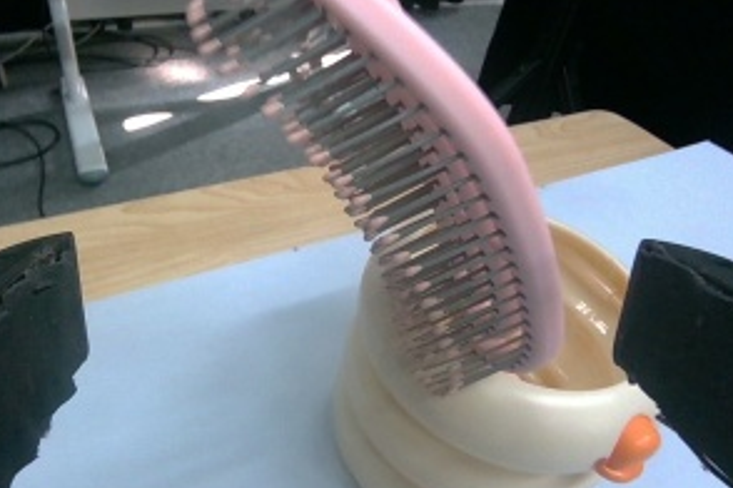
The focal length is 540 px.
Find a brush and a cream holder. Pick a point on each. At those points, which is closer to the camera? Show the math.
Brush: pixel (300, 21), depth: about 7.9 cm
Cream holder: pixel (472, 461), depth: about 16.5 cm
Comparison: 7.9 < 16.5
Answer: brush
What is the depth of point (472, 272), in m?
0.099
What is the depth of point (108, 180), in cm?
134.8
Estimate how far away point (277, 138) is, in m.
1.557
